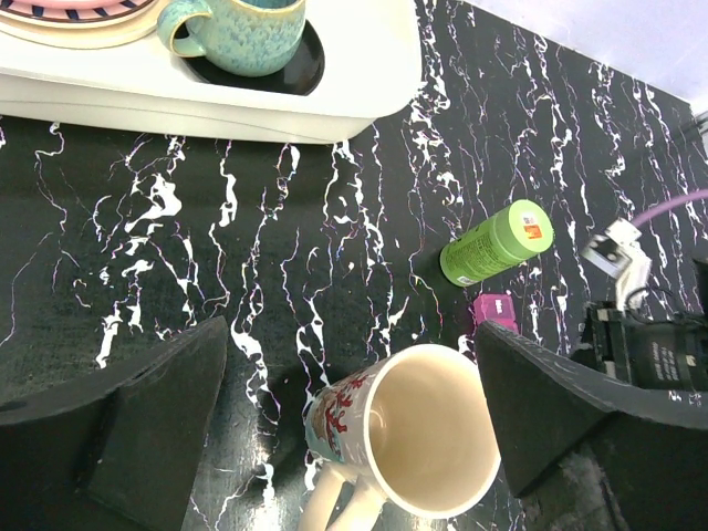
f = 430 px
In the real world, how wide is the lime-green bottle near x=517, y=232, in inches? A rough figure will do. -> 2 in
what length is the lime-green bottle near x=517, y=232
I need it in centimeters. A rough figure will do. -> 11 cm
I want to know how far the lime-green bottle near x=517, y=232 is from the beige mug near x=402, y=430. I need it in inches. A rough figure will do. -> 7 in
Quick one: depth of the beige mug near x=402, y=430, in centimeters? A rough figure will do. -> 34 cm
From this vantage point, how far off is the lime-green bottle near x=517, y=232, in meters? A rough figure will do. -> 0.36 m
